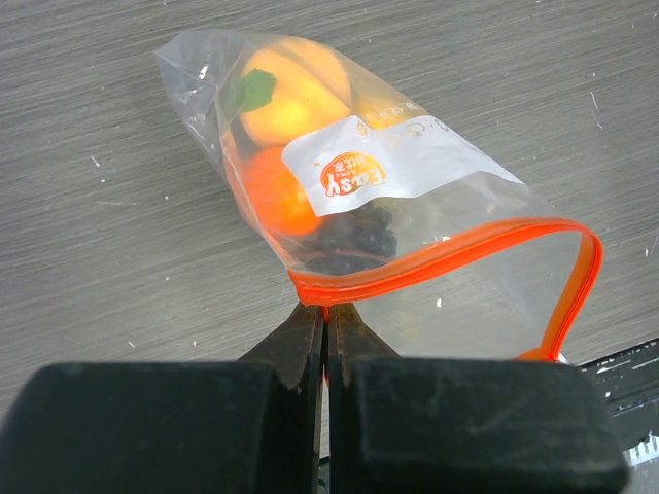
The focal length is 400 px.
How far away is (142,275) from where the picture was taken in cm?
36.2

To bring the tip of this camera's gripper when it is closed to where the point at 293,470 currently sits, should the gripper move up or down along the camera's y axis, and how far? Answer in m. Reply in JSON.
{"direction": "down", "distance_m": 0.018}

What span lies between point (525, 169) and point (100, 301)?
16.59 inches

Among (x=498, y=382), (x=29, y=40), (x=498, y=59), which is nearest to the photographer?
(x=498, y=382)

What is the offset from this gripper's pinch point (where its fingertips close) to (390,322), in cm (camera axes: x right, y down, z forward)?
(6.2, 5.5, 24.6)

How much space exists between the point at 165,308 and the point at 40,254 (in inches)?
4.55

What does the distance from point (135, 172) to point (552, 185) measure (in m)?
0.399

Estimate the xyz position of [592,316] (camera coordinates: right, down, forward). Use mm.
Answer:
(278, 71, 423)

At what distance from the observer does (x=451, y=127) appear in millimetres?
387

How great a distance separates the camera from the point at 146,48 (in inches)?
13.64

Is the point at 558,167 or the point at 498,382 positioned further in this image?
the point at 558,167

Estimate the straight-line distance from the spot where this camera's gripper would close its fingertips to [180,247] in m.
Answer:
0.253

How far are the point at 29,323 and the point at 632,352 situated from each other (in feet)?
1.976

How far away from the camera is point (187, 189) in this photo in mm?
361

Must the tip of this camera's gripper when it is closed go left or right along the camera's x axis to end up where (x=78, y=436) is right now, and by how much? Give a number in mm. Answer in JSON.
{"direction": "left", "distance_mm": 17}

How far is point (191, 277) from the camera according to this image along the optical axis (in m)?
0.367

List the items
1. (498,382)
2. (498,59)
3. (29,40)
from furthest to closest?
(498,59)
(29,40)
(498,382)

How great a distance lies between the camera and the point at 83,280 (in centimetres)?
35.6

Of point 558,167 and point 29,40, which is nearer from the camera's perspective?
point 29,40

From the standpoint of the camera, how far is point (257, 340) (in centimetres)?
38.0

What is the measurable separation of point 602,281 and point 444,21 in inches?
12.22

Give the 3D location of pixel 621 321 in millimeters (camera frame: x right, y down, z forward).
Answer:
(313, 78, 428)

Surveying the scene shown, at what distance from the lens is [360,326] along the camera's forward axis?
103mm

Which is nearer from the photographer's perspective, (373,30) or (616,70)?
(373,30)

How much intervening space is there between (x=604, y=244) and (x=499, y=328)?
0.143 meters

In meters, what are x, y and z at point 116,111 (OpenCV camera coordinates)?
(-0.185, -0.119, 0.348)

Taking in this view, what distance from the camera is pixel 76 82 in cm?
34.2
